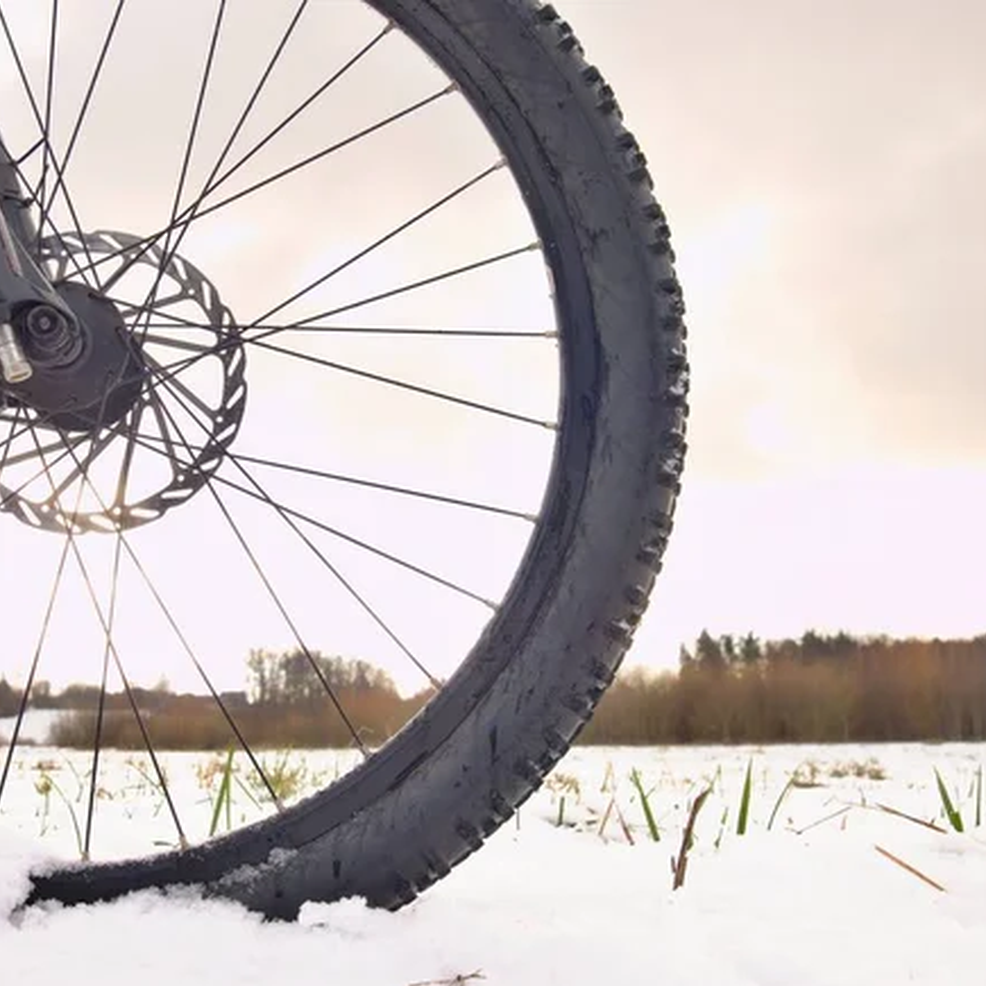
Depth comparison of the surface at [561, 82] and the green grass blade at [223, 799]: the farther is the green grass blade at [223, 799].
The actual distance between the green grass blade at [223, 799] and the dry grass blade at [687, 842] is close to 46.4 cm.
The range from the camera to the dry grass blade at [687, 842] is 88.8 cm.
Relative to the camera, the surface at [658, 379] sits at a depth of 82.1 cm.
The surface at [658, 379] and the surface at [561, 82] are 18.8 cm apart.
